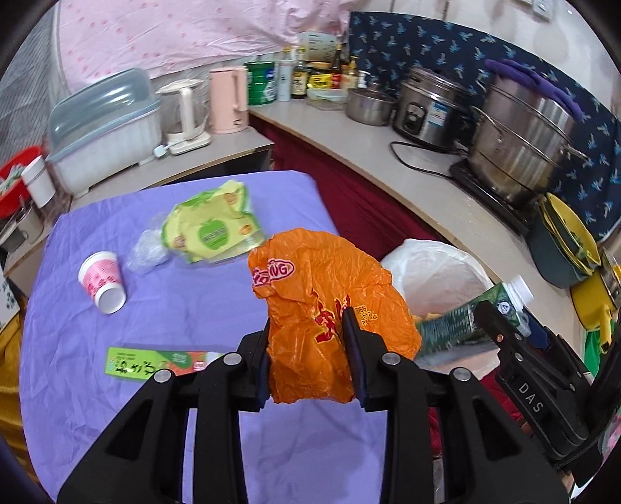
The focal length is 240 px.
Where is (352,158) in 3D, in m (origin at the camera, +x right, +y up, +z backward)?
(0.103, 0.232, -0.555)

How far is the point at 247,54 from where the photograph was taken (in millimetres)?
713

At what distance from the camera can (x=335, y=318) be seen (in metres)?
0.106

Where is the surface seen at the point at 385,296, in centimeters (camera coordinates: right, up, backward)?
(4.1, -2.4, -12.5)

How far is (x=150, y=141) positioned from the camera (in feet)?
1.777

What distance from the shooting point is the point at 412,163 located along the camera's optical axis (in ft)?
1.913

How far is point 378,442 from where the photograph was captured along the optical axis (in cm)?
21.3

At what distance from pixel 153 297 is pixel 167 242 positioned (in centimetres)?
9.0

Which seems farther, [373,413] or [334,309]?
[373,413]

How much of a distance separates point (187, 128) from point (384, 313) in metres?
0.750

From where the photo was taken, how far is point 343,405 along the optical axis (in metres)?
0.244

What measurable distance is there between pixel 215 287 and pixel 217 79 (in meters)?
0.686

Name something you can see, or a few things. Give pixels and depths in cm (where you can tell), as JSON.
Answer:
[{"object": "clear plastic wad", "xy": [150, 250]}, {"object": "crumpled orange plastic bag", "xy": [325, 294], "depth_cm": 11.1}, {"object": "yellow-green snack bag", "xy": [211, 228], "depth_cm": 33.1}, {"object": "pink paper cup", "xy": [103, 280]}, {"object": "purple table", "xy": [194, 298], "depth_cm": 30.8}, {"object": "flat green packet", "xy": [155, 360], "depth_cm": 21.4}]

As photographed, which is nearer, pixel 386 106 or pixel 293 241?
pixel 293 241

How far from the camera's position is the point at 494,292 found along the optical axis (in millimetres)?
149

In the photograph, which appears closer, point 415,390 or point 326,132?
point 415,390

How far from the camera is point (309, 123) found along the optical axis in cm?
70.0
